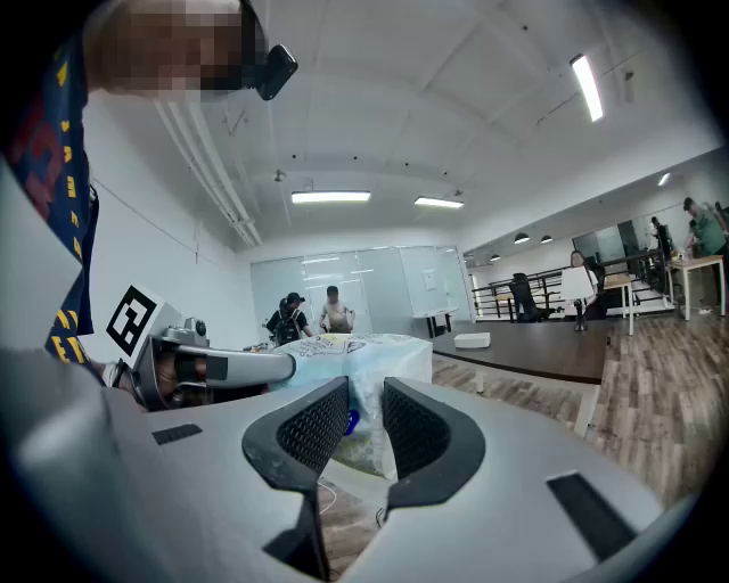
Nearer to camera: the spot at (494,215), or the spot at (382,167)? Answer in a sentence.
Answer: Of the spot at (494,215) and the spot at (382,167), the lower depth value goes to the spot at (382,167).
depth from camera for the spot at (489,178)
(in meters) No need to be exact. Answer in a sentence.
Answer: From the viewpoint of this photo, the spot at (489,178) is 3.3 m away.
distance from camera to the spot at (221,372) in meters? No need to be exact. Answer in a sentence.
Answer: The spot at (221,372) appears at a camera distance of 0.1 m.
Need depth of the spot at (210,279) from the camera. (in meters) No need to be exact. Answer in a sentence.
Answer: The spot at (210,279) has a depth from the camera of 1.9 m.
Say the depth of the spot at (519,236). (in meters) No need to be exact. Answer in a sentence.
Answer: From the viewpoint of this photo, the spot at (519,236) is 4.1 m away.
Give me the depth of the spot at (224,374). (in meters) No need to be exact. Answer in a sentence.
Answer: The image puts the spot at (224,374) at a depth of 0.1 m.
